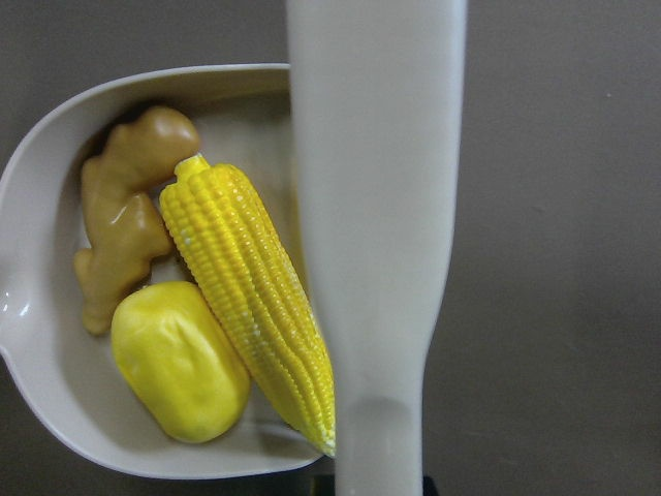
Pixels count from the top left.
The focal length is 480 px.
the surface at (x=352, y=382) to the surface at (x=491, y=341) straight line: 21.0 cm.
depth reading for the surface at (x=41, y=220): 27.3 cm.
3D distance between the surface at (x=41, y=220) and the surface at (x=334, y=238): 23.5 cm.
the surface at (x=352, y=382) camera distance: 11.4 cm.
